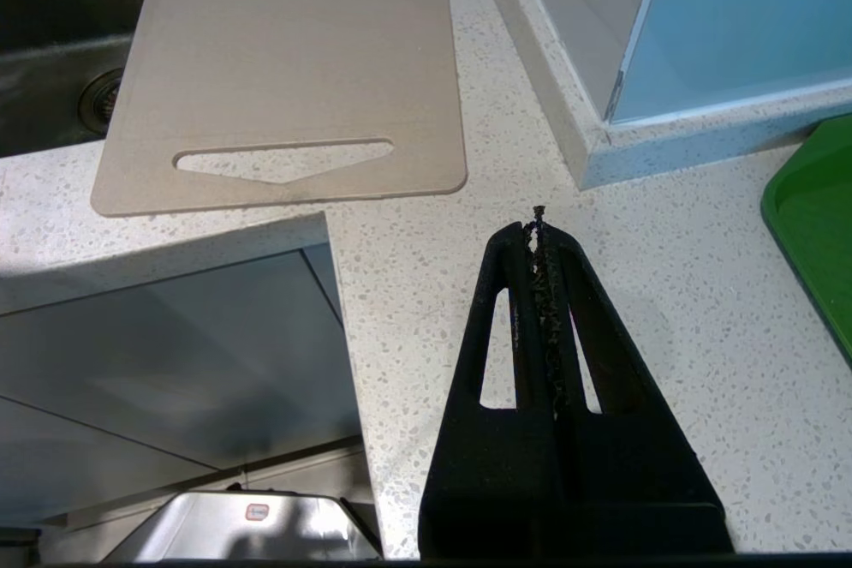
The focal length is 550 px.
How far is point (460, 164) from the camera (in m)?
0.368
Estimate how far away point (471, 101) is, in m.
0.398
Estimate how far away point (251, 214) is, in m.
0.345
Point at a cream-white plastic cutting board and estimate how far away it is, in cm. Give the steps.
Location: (292, 50)
Edges: (121, 84), (454, 61)
Apparent size = √((454 - 121)² + (84 - 61)²) = 334 px
Real size ≈ 24.0 cm
Distance from the camera = focal length · real size / apparent size = 550 · 24.0 / 334 = 39.5 cm
